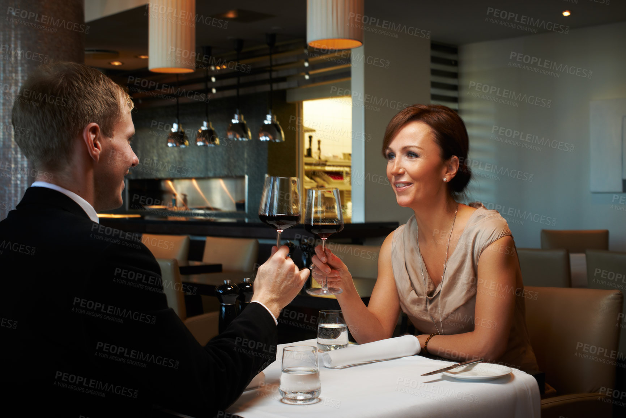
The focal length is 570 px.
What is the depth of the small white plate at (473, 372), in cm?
128.5
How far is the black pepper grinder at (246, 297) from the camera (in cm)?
136.1
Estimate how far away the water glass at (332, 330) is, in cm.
157.5
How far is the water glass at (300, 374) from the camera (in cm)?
113.9
